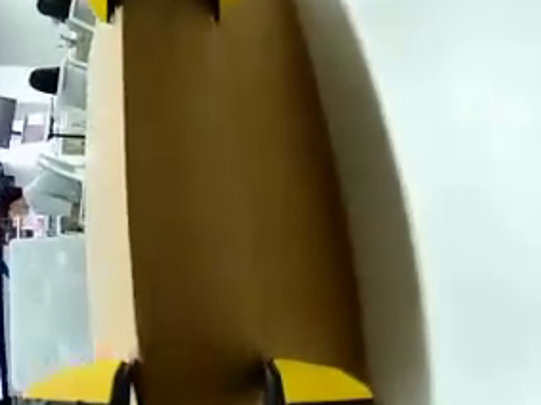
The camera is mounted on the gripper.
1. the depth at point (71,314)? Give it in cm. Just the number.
97.3
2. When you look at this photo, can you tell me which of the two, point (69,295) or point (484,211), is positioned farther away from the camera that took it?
point (69,295)
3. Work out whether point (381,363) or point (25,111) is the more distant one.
point (25,111)
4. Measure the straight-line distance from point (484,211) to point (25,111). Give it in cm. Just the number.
372.7
